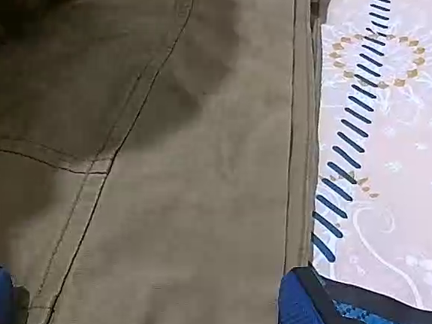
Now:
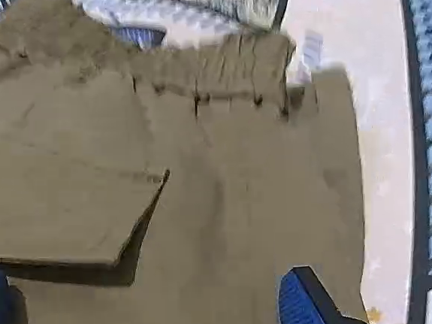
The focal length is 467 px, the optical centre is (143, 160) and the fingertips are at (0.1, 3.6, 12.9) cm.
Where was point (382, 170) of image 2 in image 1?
out of view
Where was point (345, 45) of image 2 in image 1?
[414, 9]
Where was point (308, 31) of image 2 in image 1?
out of view
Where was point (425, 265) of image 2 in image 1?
out of view
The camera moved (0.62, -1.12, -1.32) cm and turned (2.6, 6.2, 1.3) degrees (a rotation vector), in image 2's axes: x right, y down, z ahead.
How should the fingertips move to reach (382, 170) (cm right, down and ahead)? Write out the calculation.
Same point in image 1: out of view, so can't triangulate
Estimated depth ≈ 19.3 cm
Right of the camera ≈ 10.9 cm
Down from the camera ≈ 0.4 cm
Offset = (right, down, depth) - fingertips = (10.9, 0.4, 19.3) - (0.1, 3.6, 12.9) = (10.8, -3.2, 6.4) cm
Between the fingers? no
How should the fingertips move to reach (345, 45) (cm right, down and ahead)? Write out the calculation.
Same point in image 1: (414, 9)
Lens distortion: too large to triangulate
Estimated depth ≈ 27.3 cm
Right of the camera ≈ 13.0 cm
Down from the camera ≈ -7.4 cm
Offset = (right, down, depth) - fingertips = (13.0, -7.4, 27.3) - (0.1, 3.6, 12.9) = (12.9, -11.0, 14.4) cm
Between the fingers? no
